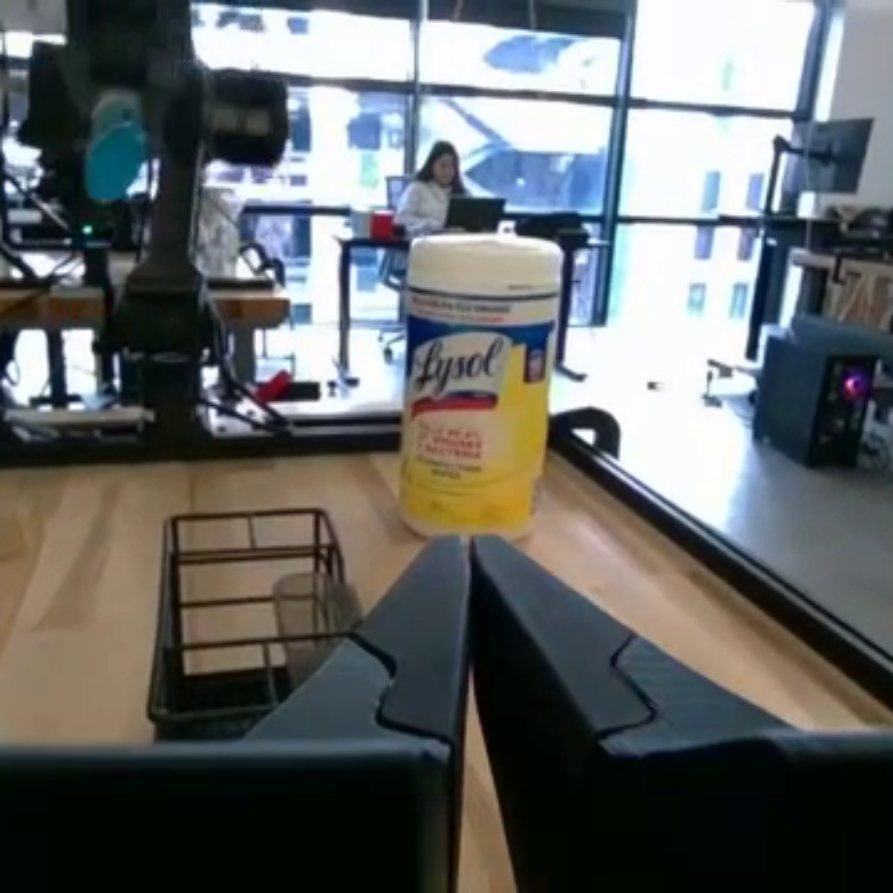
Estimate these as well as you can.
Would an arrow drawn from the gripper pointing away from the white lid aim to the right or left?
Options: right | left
left

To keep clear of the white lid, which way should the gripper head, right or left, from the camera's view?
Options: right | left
left

